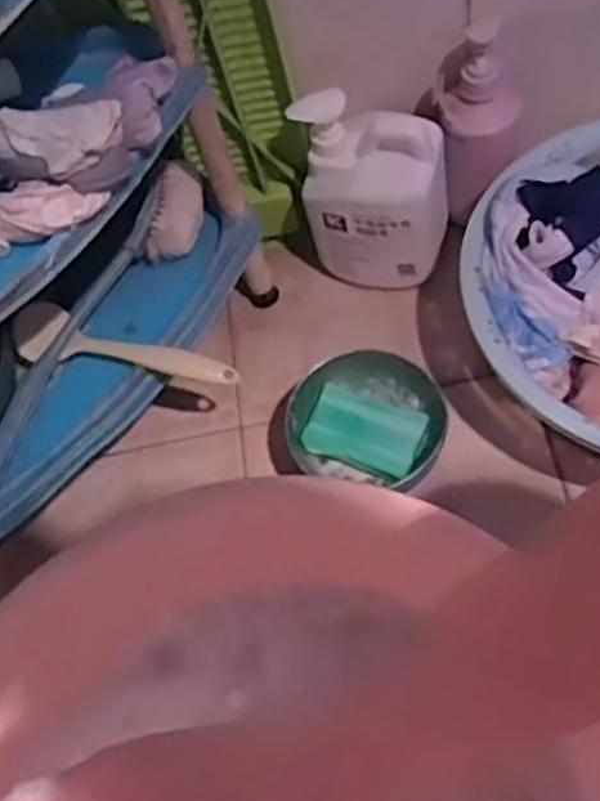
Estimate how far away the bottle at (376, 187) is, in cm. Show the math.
Endpoints: (340, 89), (341, 280)
True size ≈ 19.8 cm
Size in the image = √((341 − 340)² + (280 − 89)²) = 191 px
Focal length ≈ 880 px
Distance from the camera = focal length × true size / size in the image = 880 × 19.8 / 191 = 91.2 cm
